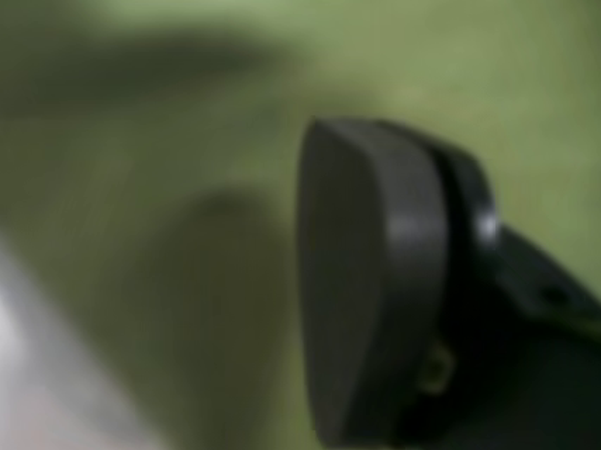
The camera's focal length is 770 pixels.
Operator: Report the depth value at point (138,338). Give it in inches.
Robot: I'd say 6.3 in.
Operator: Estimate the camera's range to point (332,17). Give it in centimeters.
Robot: Roughly 16.9 cm.
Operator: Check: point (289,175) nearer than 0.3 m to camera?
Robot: Yes
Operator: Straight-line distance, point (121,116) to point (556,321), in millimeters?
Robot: They're about 109 mm apart.
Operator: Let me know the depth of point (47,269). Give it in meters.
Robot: The camera is 0.159 m from point (47,269).
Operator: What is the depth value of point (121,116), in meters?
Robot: Roughly 0.162 m from the viewpoint.
